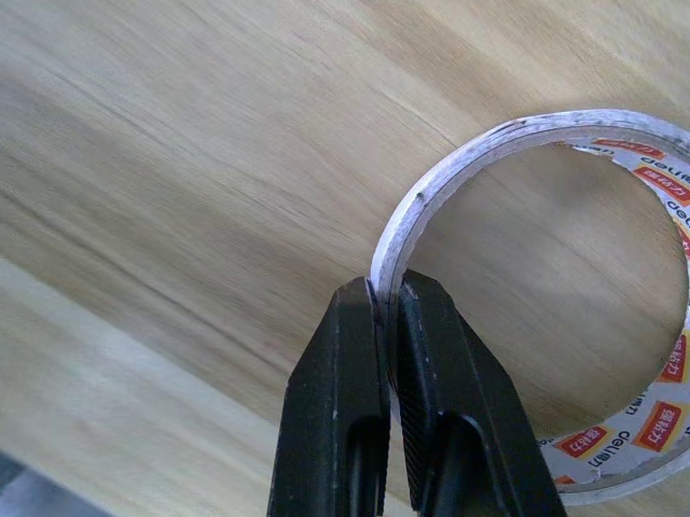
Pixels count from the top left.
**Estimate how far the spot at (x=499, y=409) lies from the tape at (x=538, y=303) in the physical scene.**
0.056 m.

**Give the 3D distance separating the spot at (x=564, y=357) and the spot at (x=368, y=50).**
0.092 m.

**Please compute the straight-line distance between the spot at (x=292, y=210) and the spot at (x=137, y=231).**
0.041 m.

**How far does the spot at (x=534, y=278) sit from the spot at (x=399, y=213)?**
0.041 m.

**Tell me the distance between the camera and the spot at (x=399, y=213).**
0.096 m.

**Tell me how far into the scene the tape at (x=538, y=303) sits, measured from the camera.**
0.110 m.

